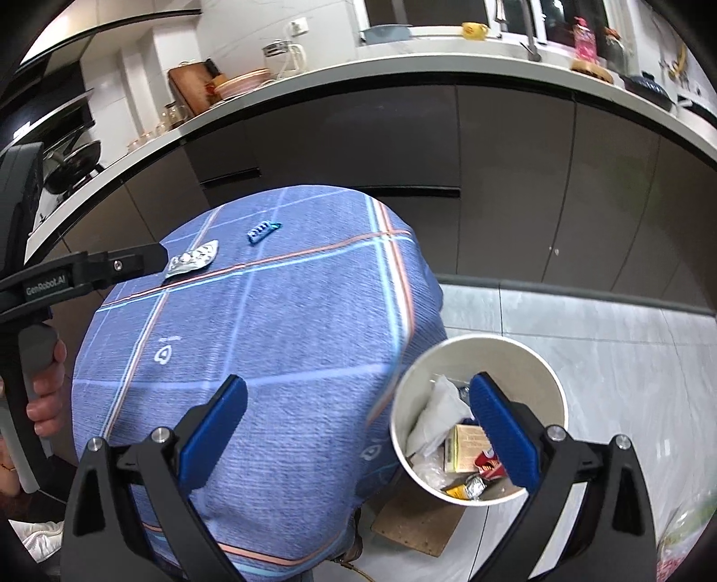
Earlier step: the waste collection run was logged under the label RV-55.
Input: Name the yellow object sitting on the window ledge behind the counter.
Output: A yellow cup or mug
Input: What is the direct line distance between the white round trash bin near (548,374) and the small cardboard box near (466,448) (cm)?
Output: about 16.6 centimetres
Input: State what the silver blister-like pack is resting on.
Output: The table covered with blue plaid cloth
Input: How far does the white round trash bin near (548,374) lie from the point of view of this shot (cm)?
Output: about 25.1 centimetres
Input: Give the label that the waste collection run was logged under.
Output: The waste collection run was logged under RV-55.
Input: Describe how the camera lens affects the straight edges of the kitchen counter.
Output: They look curved, as with a fisheye lens
